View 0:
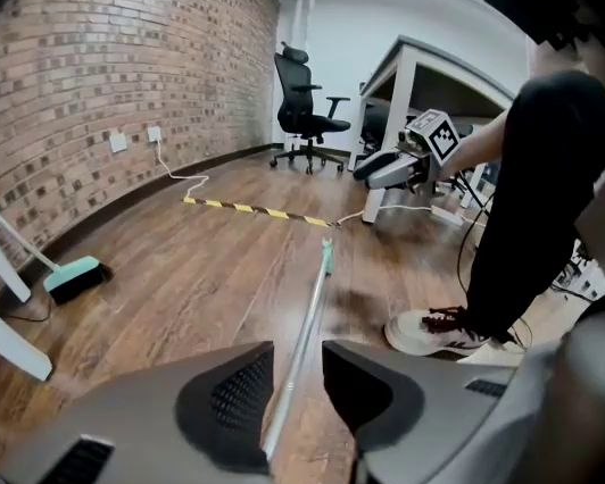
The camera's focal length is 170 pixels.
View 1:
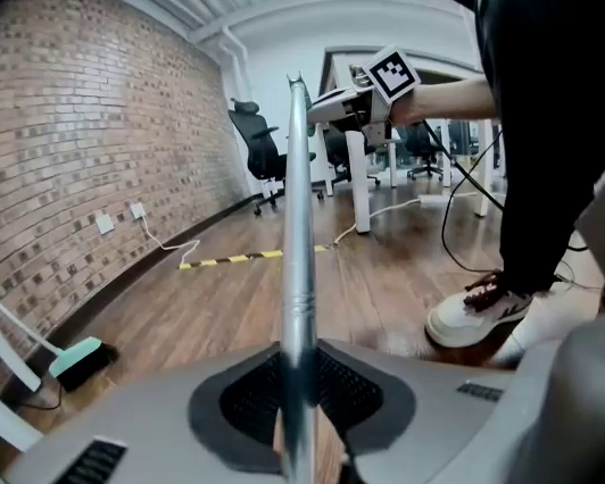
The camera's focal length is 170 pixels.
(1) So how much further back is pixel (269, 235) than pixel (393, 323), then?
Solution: 64.6 cm
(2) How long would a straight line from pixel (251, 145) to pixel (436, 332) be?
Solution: 164.9 cm
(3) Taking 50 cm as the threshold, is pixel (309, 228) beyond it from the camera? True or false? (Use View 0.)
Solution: true
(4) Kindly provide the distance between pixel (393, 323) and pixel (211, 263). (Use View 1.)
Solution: 77.4 cm
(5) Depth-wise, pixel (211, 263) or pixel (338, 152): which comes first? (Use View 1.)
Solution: pixel (211, 263)
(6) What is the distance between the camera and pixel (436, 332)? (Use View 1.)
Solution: 24.7 cm
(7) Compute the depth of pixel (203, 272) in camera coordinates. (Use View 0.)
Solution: 42.6 cm
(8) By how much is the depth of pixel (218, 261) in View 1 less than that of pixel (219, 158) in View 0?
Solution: 65.6 cm
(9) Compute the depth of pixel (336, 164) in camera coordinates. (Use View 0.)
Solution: 186.5 cm
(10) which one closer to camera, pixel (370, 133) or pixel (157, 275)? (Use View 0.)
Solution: pixel (157, 275)
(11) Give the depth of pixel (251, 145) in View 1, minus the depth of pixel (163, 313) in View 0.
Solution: 105.4 cm
